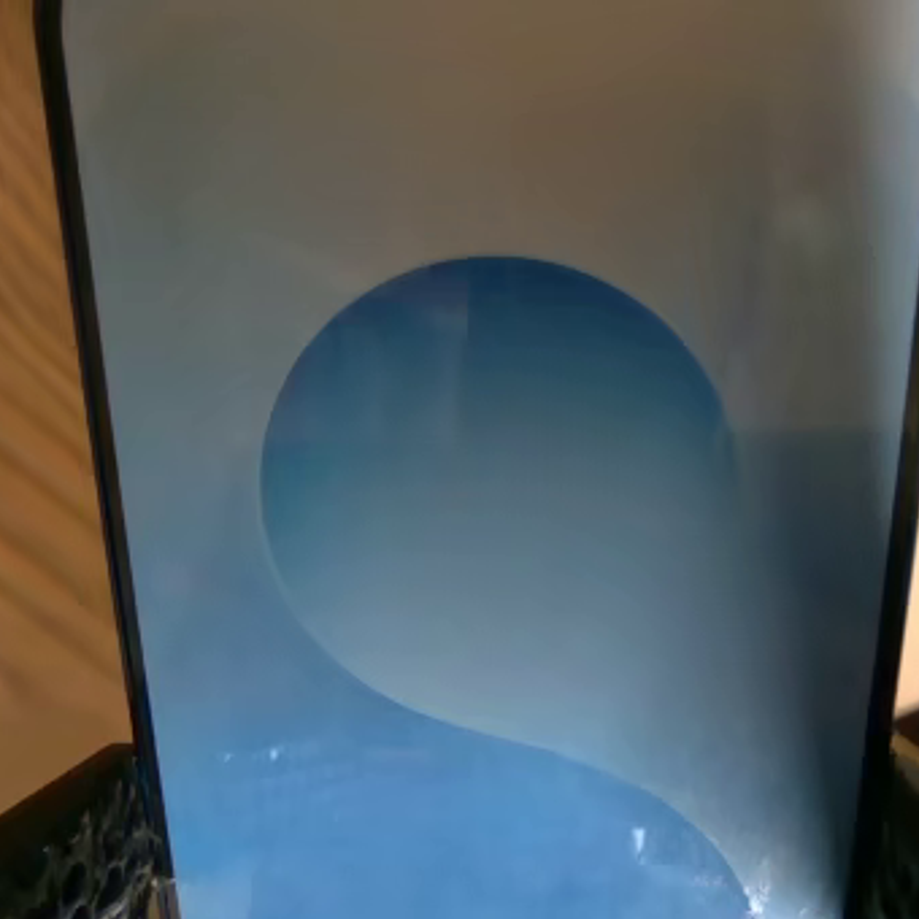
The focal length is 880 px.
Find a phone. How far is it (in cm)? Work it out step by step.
Position in the image: (506, 252)
Endpoints: (101, 486), (917, 486)
Size in the image = 917 - 101 = 816 px
Real size ~ 7.6 cm
Depth = focal length * real size / size in the image = 880 * 7.6 / 816 = 8.2 cm
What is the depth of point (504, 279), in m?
0.077
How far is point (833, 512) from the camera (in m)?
0.082
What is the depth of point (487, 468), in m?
0.081
